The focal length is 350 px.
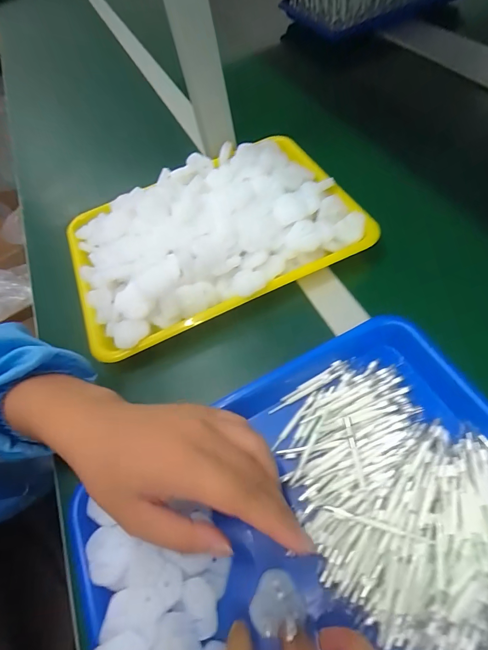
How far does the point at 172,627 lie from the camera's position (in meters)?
0.229

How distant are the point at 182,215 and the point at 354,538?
13.48 inches

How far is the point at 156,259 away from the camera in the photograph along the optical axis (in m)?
0.380

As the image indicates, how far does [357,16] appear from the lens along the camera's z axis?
693 mm

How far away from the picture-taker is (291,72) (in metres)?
0.825

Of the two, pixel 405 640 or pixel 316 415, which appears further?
pixel 316 415

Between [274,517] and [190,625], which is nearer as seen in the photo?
[274,517]

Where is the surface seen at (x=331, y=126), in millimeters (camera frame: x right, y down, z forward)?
(240, -545, 959)

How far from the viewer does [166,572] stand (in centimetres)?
24.4

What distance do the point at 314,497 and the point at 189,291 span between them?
0.224 m

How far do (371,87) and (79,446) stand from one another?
0.982 meters

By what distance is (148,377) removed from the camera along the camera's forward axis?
38.4 centimetres

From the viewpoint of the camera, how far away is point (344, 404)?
0.976 feet

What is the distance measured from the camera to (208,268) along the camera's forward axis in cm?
37.0

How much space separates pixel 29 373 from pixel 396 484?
30.1 cm

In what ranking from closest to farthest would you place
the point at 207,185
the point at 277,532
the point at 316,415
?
the point at 277,532 → the point at 316,415 → the point at 207,185

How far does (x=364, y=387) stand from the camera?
0.301 meters

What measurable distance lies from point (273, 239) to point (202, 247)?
0.077 metres

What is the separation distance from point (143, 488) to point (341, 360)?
199 mm

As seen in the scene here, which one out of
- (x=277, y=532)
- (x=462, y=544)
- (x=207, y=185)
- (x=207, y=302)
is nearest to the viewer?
(x=277, y=532)

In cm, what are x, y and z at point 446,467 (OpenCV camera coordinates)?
(15.1, 10.6, 26.0)

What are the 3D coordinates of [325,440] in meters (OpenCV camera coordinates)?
(0.067, 0.095, 0.288)

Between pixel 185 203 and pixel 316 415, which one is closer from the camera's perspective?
pixel 316 415
